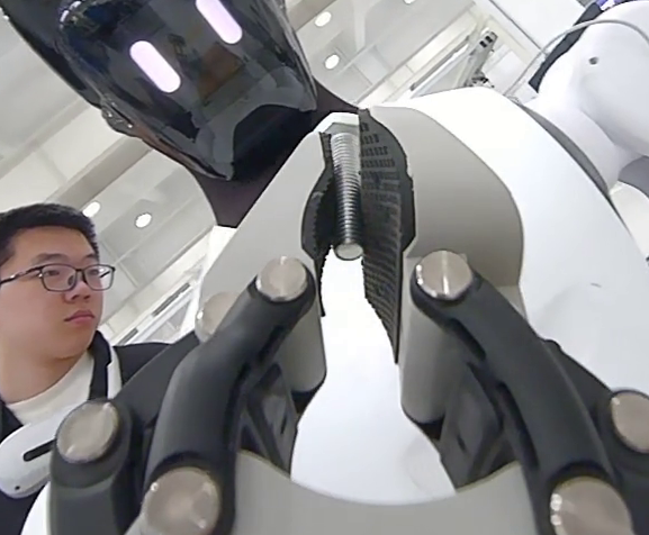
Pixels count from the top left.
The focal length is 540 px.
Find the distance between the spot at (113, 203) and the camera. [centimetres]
518.8 centimetres

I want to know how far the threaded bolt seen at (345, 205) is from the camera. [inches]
4.9 inches

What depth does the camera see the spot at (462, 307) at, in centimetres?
8.3 centimetres

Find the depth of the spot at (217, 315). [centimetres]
9.1 centimetres

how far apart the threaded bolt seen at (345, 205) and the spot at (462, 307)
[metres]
0.049 metres

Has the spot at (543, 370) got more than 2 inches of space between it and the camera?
yes

